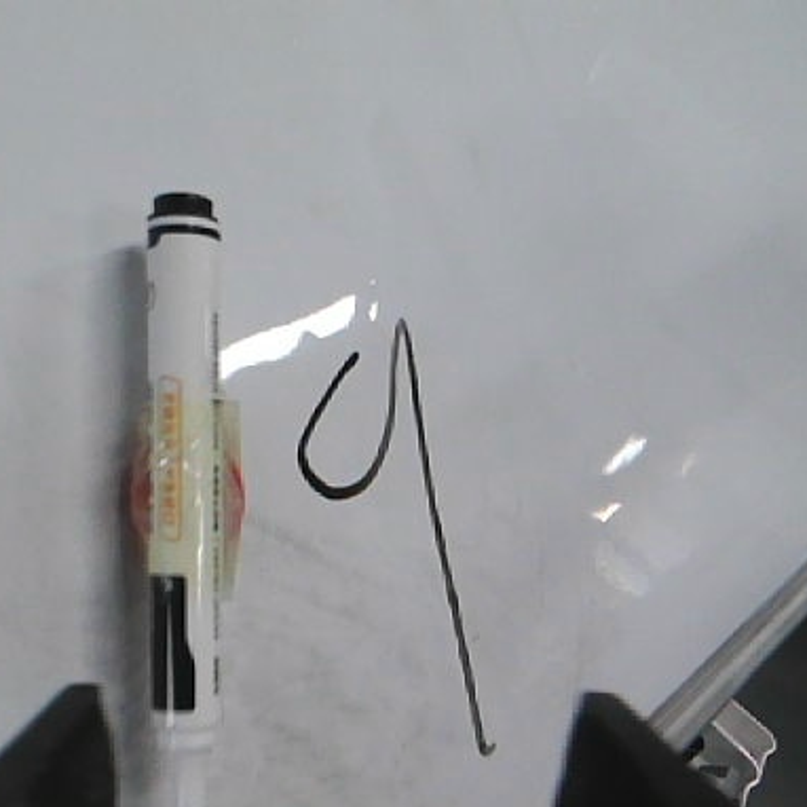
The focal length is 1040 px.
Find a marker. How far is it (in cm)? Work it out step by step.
Pixel: (182, 233)
Edges: (150, 520), (220, 520)
Span in the image = 220 - 150 = 70 px
Actual span: about 1.5 cm
Distance = focal length * actual span / span in the image = 1040 * 1.5 / 70 = 22.3 cm
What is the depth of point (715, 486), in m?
0.412
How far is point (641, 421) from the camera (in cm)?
37.5
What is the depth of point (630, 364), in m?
0.370
